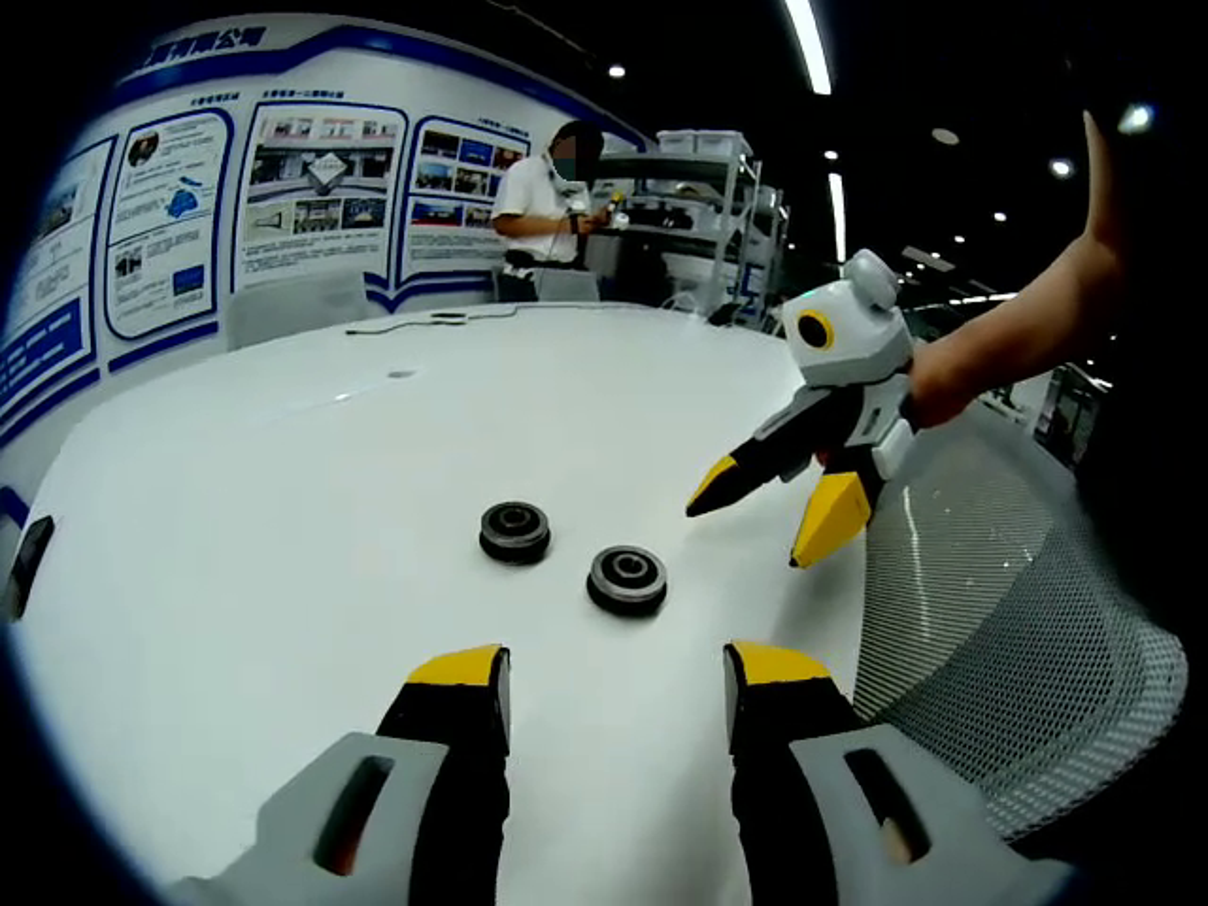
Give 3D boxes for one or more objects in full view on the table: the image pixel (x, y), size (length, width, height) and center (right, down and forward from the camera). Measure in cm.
- black round bearing: [623, 580]; [4.1, 3.5, 2.1]; [1.1, 7.2, 21.0] cm

